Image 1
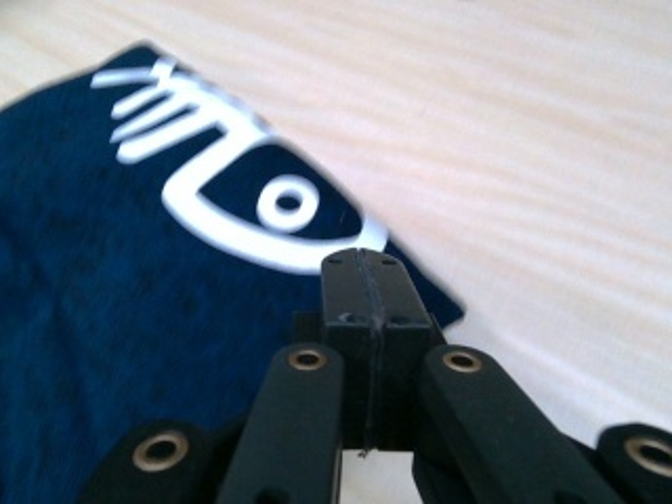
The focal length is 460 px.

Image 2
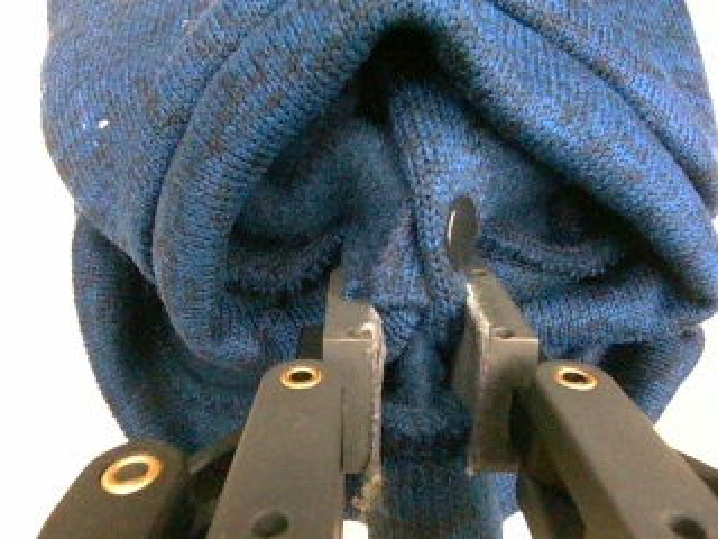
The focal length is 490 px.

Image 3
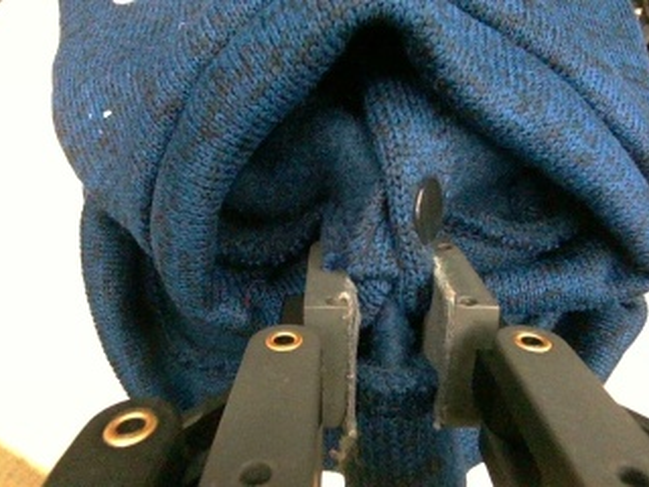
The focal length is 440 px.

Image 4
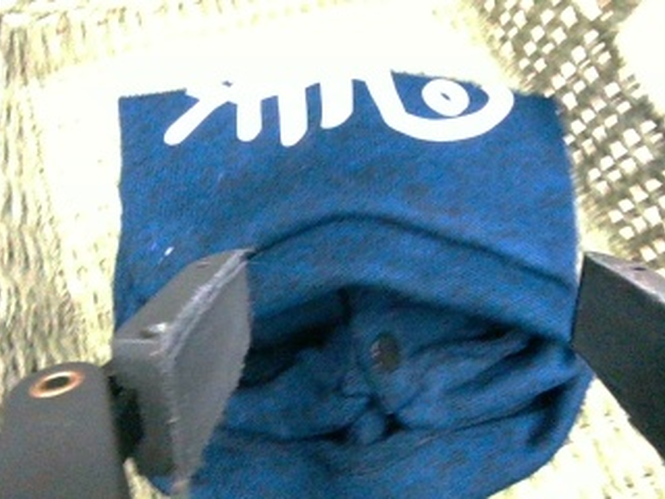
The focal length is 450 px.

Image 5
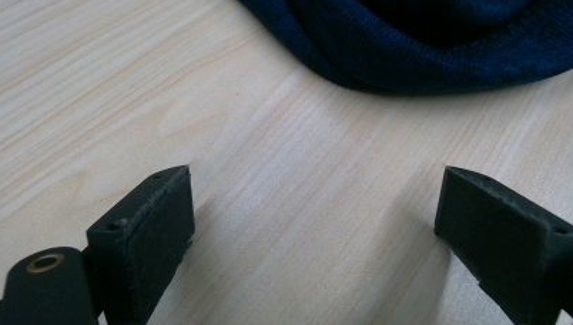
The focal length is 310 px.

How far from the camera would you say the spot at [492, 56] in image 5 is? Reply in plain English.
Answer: Roughly 5.3 inches.
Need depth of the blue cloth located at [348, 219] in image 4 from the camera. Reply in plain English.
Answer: Approximately 5.9 inches.
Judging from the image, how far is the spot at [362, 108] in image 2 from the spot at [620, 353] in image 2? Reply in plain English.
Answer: Approximately 3.3 inches.
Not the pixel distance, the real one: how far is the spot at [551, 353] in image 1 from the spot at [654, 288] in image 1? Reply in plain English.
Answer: Just about 1.9 inches.
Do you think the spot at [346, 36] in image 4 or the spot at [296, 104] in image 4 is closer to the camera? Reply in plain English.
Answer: The spot at [296, 104] in image 4, by the look of it.
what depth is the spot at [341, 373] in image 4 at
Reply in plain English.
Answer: That's 6.0 inches.
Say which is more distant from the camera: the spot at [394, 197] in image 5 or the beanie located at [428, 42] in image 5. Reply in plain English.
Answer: The beanie located at [428, 42] in image 5.
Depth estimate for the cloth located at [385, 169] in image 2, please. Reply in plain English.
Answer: The cloth located at [385, 169] in image 2 sits about 3.3 inches away.
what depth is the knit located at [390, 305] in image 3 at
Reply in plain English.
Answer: About 3.4 inches from the camera.
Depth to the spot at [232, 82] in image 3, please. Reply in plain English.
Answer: The spot at [232, 82] in image 3 sits about 2.8 inches away.
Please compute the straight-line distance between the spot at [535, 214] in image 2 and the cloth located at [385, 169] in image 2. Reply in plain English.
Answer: I'd say 1.3 inches.
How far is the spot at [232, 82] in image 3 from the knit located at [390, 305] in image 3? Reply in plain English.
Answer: Straight line: 2.0 inches.
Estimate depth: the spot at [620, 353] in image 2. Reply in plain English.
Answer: 4.5 inches from the camera.
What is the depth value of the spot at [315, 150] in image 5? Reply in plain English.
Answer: 4.8 inches or so.
